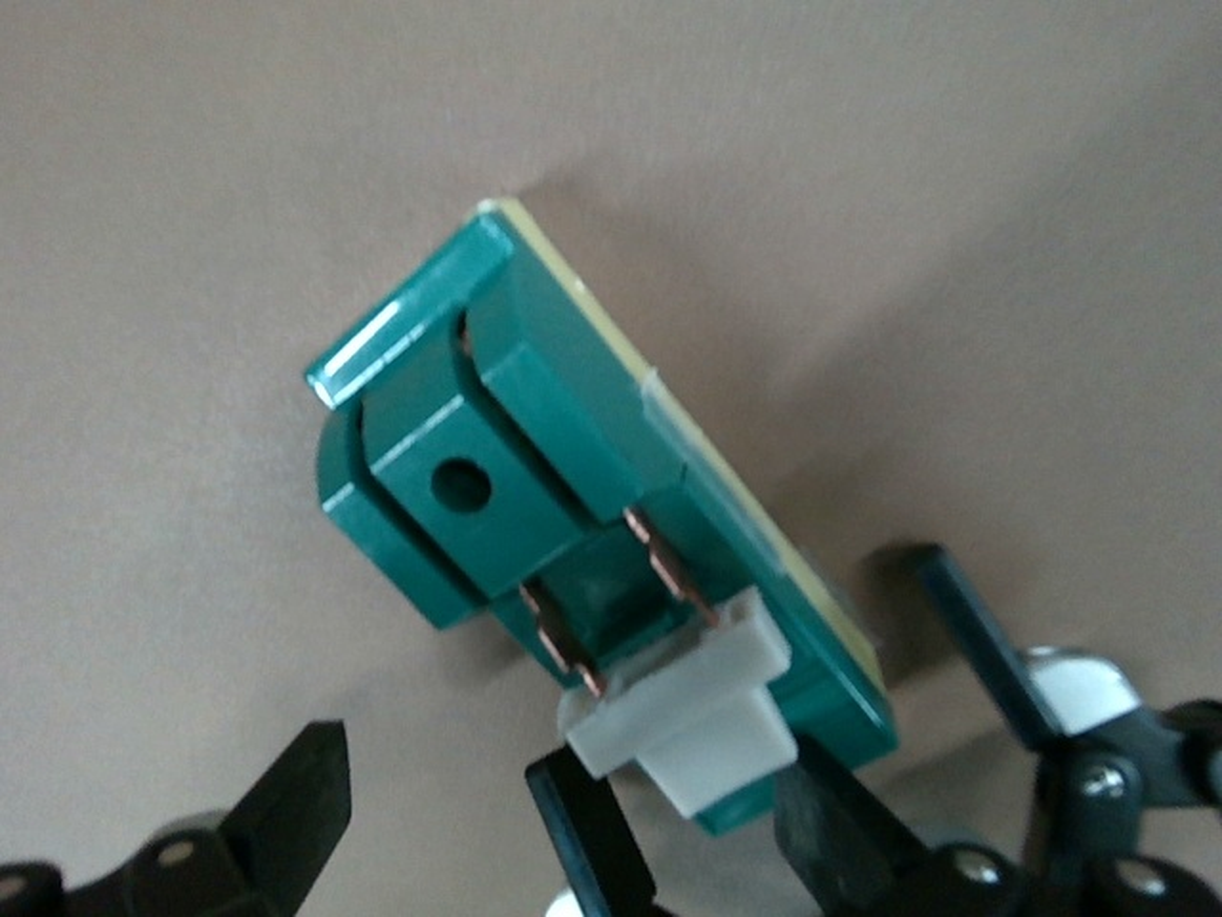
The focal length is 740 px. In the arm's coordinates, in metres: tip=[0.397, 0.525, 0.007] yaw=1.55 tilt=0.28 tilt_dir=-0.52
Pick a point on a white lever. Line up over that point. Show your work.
White lever: at (684, 721)
Going straight down, the gripper lands at: (576, 697)
Offset right in the picture: about 0.026 m
Offset up in the picture: about 0.033 m, ignoring height (the point only appears below the landing spot because of the viewpoint)
Picture right, in the arm's axes = (cos(yaw), sin(yaw)) = (cos(1.55), sin(1.55)) = (0.021, 1.000)
Picture up, in the arm's axes = (-sin(yaw), cos(yaw)) = (-1.000, 0.021)
Move = offset right * picture right + offset up * picture up = 0.026 * (0.021, 1.000) + 0.033 * (-1.000, 0.021) = (-0.032, 0.027) m
Target = tip + move = (0.397, 0.525) + (-0.032, 0.027) = (0.365, 0.552) m
Distance to move = sqrt((-0.032)^2 + 0.027^2) = 0.042 m
Lined up to begin with (within 0.02 m)? 0.042 >= 0.02, so no
